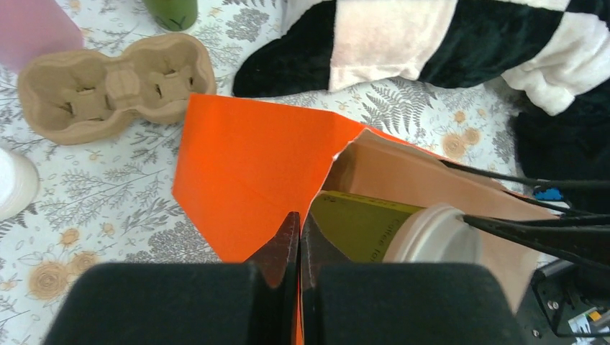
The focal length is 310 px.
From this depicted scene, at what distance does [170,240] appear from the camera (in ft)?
1.361

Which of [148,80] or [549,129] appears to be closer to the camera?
[148,80]

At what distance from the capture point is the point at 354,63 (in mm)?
432

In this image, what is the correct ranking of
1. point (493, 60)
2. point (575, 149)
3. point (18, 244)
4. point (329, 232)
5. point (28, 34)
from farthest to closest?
point (575, 149) > point (493, 60) > point (18, 244) > point (28, 34) > point (329, 232)

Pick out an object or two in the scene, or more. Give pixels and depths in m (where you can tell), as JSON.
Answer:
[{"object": "green cup", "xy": [360, 226], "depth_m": 0.199}, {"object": "cardboard cup carrier", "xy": [115, 86], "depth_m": 0.367}, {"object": "orange paper bag", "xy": [244, 172]}, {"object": "round white lid", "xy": [435, 233], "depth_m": 0.170}]

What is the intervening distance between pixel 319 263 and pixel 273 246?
2.0 centimetres

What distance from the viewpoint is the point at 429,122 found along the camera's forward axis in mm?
519

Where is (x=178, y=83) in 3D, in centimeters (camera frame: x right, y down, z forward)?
(-17.6, -12.7, 42.3)

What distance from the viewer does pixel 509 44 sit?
0.416m

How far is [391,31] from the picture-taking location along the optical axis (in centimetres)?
38.7

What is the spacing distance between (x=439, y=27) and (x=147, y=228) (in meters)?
0.462

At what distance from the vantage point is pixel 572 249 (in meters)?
0.127

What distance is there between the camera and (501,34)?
405 mm

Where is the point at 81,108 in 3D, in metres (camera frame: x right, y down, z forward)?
(-0.291, -0.087, 0.395)

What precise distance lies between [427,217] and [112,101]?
1.252ft

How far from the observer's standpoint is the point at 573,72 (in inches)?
17.47

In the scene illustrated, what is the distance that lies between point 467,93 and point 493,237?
17.06 inches

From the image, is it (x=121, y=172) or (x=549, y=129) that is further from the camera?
(x=549, y=129)
